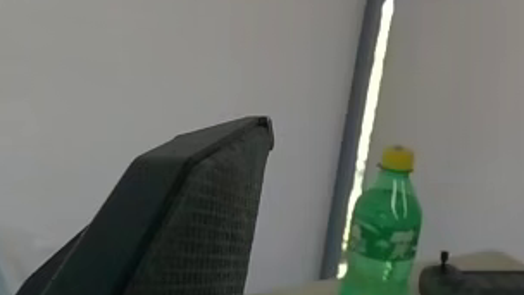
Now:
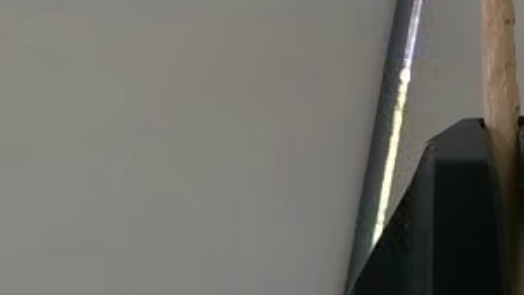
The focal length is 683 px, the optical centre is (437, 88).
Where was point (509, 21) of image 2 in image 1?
moved
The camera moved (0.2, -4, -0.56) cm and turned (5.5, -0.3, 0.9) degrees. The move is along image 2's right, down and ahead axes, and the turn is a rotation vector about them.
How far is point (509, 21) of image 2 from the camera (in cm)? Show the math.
Same point in image 1: it moved, so can't triangulate
Estimated depth ≈ 10.3 cm
